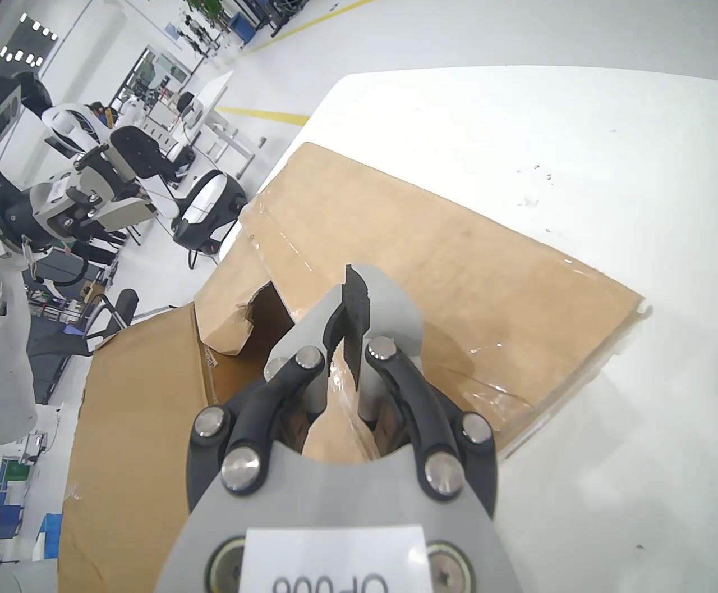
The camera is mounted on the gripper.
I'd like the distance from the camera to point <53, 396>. 387.0 cm.
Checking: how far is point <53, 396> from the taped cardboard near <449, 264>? 621.7 cm.
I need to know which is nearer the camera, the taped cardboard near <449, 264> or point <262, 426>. Point <262, 426>.
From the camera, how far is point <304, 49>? 299.2 cm.
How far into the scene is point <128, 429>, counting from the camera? 21.6 cm.
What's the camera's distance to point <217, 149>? 322.1 cm.
